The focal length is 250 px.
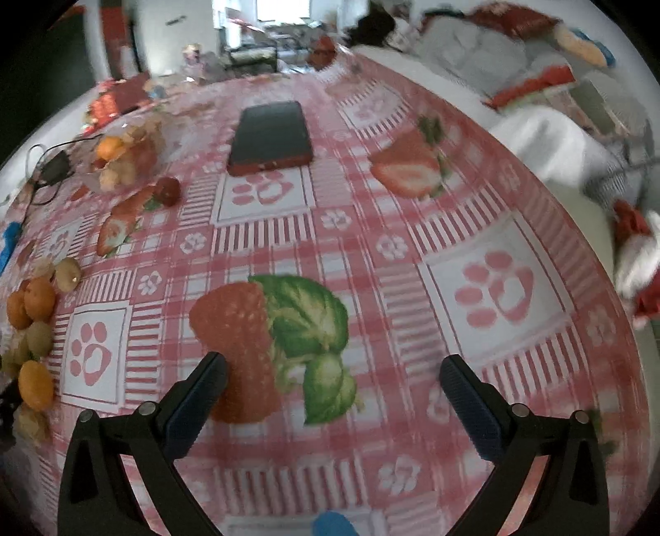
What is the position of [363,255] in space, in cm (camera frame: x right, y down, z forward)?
(1.8, -1.5, 14.7)

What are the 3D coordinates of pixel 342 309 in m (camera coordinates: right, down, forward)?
(0.005, 0.014, 0.129)

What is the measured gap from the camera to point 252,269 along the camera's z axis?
5.55 inches

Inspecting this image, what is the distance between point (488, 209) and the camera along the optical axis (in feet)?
0.422

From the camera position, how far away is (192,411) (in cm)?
7.2

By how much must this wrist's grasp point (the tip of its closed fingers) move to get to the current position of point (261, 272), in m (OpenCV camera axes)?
(-0.041, -0.042, 0.010)

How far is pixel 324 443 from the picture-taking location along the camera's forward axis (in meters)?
0.094

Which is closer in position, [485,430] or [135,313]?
[485,430]

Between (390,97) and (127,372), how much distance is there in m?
0.331

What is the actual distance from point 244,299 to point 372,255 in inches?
3.00

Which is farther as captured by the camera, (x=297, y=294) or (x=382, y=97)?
(x=382, y=97)

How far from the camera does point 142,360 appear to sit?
0.107 metres

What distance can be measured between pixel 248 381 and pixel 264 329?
0.027 m

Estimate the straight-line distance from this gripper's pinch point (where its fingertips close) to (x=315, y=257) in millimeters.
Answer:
54

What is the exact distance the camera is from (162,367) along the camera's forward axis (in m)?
0.107

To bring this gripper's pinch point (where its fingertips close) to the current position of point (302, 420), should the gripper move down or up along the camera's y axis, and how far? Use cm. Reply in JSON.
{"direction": "down", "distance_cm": 2.5}

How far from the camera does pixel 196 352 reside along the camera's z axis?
0.113m

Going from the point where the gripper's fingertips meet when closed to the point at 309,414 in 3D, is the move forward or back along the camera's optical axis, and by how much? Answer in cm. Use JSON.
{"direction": "back", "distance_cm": 2.8}

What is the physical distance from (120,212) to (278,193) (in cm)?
15.8

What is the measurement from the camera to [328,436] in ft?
0.314

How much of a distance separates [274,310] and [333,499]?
3.83 inches

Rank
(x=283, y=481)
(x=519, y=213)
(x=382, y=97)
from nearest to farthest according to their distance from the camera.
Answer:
(x=283, y=481) → (x=519, y=213) → (x=382, y=97)

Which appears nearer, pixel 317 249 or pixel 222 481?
pixel 222 481

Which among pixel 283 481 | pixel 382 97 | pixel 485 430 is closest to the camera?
pixel 485 430

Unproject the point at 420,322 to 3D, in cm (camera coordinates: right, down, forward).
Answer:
(4.5, 2.1, 12.4)

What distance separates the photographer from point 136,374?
4.03 inches

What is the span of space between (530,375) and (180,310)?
0.191 m
